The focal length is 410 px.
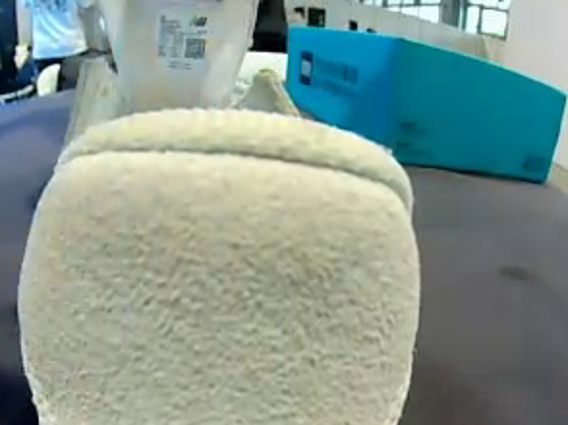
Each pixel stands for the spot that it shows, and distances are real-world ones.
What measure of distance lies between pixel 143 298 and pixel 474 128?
18.76 inches

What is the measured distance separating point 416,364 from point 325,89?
459mm

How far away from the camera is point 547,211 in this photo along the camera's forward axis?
40.5 cm

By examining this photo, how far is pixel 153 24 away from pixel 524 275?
0.281 m

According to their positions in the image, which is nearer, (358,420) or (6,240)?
(358,420)

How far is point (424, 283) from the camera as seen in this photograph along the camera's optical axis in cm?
23.5

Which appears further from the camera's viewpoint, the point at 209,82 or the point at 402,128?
the point at 402,128

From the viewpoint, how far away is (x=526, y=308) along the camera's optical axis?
22.4cm

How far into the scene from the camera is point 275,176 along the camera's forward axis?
5.8cm

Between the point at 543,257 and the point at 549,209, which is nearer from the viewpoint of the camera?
the point at 543,257

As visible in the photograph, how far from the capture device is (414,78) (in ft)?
1.299

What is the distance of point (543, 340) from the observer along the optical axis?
0.648 feet

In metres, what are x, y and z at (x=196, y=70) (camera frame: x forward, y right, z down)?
(0.171, -0.036, -0.064)

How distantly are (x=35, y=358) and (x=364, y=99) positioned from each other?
45.5cm

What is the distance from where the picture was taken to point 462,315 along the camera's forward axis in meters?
0.209

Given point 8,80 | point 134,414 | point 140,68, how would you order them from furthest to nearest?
point 8,80
point 140,68
point 134,414

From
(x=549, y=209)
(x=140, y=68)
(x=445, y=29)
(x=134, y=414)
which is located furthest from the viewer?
(x=445, y=29)

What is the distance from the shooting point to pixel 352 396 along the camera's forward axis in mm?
58

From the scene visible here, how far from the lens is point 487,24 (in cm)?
563.8

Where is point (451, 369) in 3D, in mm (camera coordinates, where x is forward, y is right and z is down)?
(171, 82, 69)

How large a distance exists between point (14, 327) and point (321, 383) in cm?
17.2

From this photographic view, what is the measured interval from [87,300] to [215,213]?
0.022 m

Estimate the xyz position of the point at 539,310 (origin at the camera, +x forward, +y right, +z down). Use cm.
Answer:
(22.5, 17.2, 5.2)
